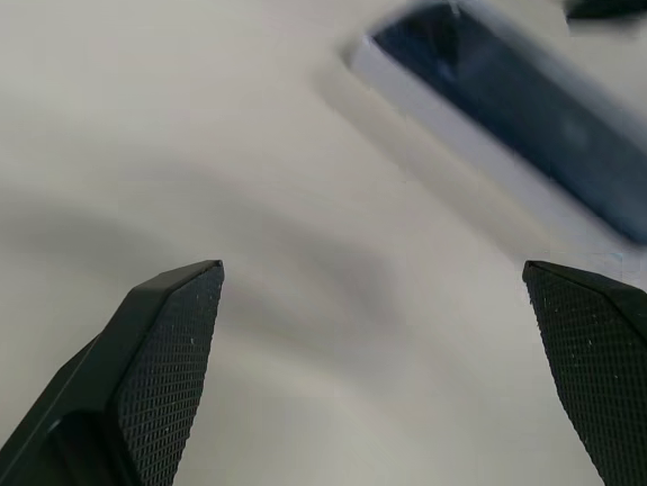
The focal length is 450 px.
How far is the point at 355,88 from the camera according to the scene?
0.211 m

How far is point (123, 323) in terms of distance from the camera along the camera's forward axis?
0.221 feet

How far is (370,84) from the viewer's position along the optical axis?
0.213 metres

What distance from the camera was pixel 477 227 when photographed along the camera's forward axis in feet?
0.639

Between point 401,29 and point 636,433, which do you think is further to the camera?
point 401,29

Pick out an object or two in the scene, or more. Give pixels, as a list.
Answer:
- phone (537, 133)

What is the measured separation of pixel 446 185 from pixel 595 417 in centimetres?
13.9

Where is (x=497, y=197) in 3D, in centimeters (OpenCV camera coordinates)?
(8.1, -2.1, 20.4)

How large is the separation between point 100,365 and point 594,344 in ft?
0.257

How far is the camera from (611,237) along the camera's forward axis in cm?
19.8

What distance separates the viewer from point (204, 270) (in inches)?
3.67

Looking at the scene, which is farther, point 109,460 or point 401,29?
point 401,29

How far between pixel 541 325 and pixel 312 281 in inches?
3.15

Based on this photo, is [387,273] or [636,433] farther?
[387,273]

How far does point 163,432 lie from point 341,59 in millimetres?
193

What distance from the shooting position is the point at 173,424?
0.073 meters

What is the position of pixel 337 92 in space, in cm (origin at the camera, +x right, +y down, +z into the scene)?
(0.6, -7.0, 20.6)

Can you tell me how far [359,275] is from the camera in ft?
0.539
